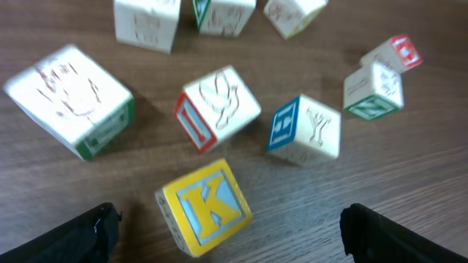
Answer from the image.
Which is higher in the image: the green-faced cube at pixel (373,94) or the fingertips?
the green-faced cube at pixel (373,94)
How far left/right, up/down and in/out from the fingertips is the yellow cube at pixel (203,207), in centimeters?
1.1 left, 0.4 up, 0.0 forward
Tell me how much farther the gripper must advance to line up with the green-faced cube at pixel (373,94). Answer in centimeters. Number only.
9.3
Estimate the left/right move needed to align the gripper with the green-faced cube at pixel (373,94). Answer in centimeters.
10.0 right
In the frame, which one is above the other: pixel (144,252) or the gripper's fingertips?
the gripper's fingertips
